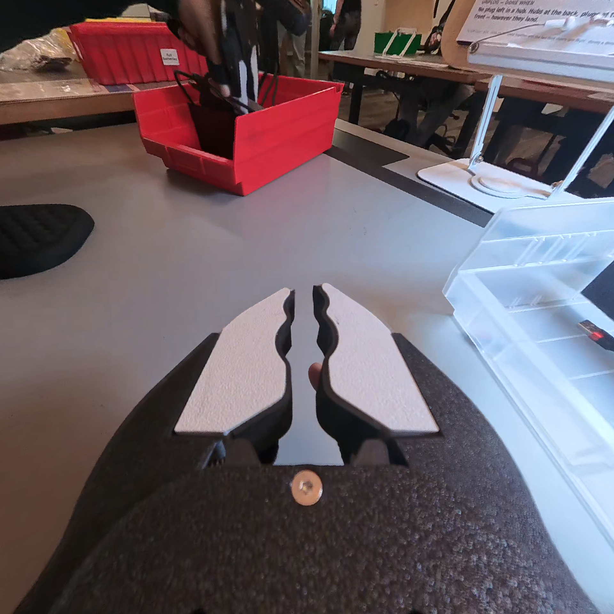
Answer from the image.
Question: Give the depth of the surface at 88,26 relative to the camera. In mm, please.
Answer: approx. 562 millimetres

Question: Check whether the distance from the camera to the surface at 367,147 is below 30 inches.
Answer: yes

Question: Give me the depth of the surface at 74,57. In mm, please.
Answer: approx. 765 millimetres

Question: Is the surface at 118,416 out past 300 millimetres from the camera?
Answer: no

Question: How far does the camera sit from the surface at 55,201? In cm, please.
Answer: approx. 37.0 centimetres

